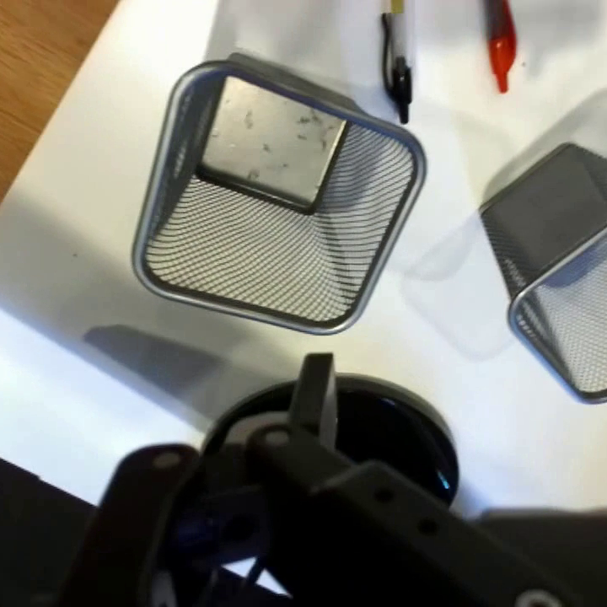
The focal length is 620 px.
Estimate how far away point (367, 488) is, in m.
0.093
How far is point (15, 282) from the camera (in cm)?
35.8
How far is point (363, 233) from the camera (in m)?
0.288
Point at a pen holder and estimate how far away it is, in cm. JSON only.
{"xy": [285, 182], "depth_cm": 34.9}
